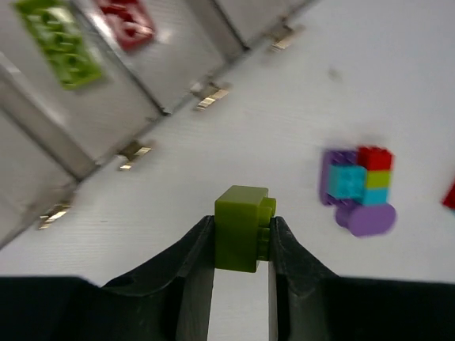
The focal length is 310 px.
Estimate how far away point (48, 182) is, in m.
0.269
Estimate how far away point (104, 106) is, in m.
0.267
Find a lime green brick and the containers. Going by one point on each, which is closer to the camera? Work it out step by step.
Lime green brick: pixel (240, 220), depth ~ 12.8 cm
Containers: pixel (130, 68), depth ~ 26.5 cm
Comparison: 12.8 < 26.5
Closer to the camera: lime green brick
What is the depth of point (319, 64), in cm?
31.7
